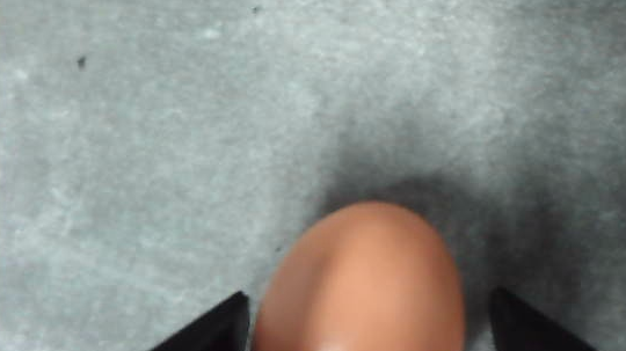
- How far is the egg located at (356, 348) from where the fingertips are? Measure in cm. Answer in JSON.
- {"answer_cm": 2.9}
